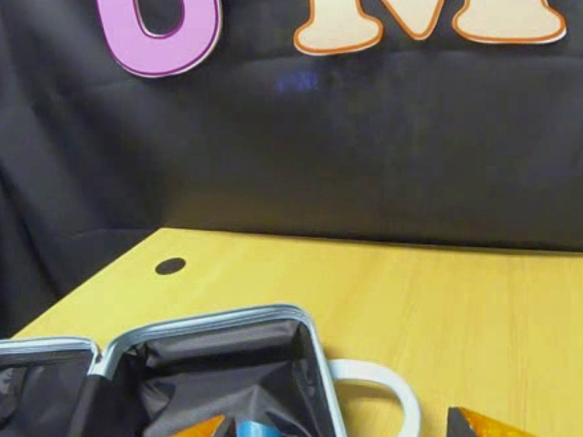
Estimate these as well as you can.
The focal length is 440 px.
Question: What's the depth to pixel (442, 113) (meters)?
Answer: 0.546

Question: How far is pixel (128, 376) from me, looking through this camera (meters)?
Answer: 0.398

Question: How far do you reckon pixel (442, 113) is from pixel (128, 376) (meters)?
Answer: 0.541

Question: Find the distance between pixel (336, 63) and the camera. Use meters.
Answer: 0.574

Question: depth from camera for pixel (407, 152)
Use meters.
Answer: 0.590

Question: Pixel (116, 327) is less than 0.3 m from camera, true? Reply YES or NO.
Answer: NO

